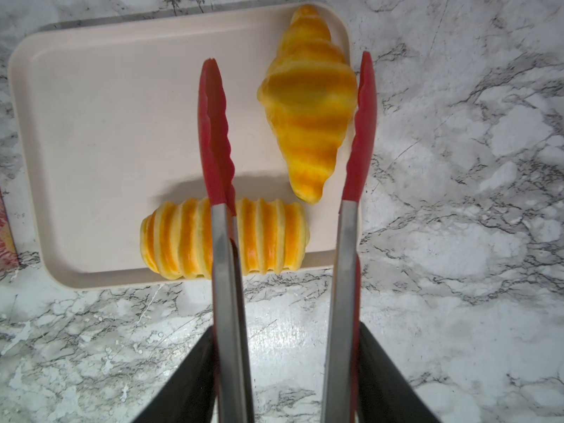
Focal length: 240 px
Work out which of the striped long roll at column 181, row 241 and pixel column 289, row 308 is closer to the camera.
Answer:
striped long roll at column 181, row 241
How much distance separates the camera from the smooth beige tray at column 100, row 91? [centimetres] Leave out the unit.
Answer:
22.2
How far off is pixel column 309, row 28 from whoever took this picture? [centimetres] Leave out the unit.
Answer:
18.3
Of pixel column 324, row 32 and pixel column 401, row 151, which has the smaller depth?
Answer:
pixel column 324, row 32
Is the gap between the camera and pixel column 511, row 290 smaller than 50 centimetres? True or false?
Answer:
true
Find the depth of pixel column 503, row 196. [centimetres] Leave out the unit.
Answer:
23.1
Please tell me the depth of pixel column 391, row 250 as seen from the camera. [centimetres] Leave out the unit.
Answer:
23.9
